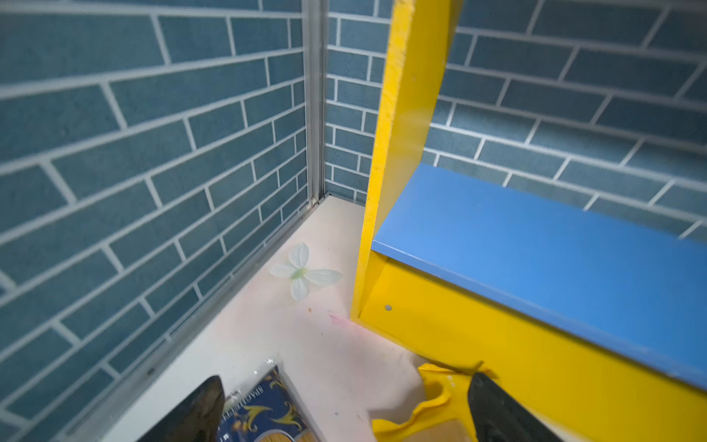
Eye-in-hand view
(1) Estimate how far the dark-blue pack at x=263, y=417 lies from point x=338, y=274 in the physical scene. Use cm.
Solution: Best guess: 21.0 cm.
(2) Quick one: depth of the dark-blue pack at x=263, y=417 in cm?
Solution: It's about 23.9 cm away.
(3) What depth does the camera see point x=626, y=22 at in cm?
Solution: Roughly 29.4 cm from the viewpoint.
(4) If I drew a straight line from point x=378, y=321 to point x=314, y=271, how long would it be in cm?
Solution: ~13.2 cm
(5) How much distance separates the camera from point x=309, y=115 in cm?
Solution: Roughly 49.9 cm from the viewpoint.
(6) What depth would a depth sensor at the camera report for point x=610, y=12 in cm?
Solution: Close to 29.5 cm.
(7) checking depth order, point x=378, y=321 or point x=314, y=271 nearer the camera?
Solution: Point x=378, y=321 is nearer.
